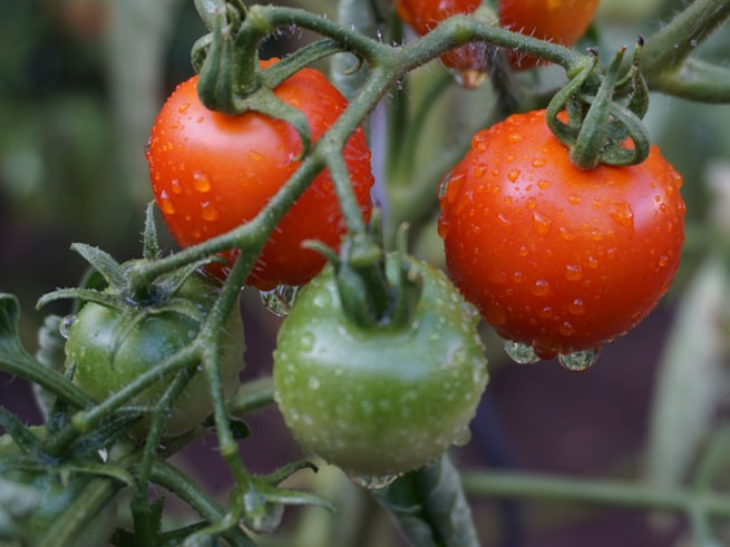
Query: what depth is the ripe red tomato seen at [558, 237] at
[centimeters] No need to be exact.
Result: about 21 cm
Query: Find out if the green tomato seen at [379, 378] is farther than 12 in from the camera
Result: no
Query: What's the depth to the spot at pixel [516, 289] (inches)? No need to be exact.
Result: about 8 in
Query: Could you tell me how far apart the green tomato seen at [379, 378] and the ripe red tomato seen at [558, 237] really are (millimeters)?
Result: about 32 mm
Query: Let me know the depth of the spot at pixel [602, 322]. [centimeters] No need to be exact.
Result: about 21 cm
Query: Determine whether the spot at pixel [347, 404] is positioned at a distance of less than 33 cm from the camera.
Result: yes
